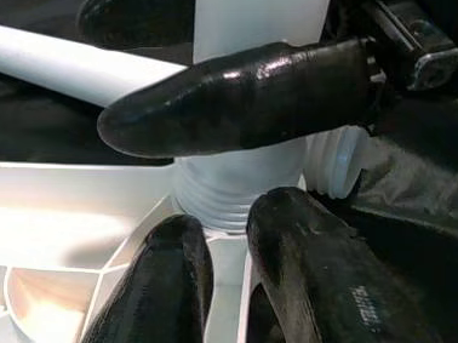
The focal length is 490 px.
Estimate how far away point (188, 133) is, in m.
0.127
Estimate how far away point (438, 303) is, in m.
0.189
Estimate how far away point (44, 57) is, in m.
0.298
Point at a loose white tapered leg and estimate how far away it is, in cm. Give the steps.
Pixel: (12, 58)
Edges: (16, 77), (26, 31)
Apparent size = √((26 - 16)² + (77 - 31)²) = 47 px
Physical size ≈ 3.0 cm
Depth = focal length · physical size / apparent size = 490 · 3.0 / 47 = 31.3 cm
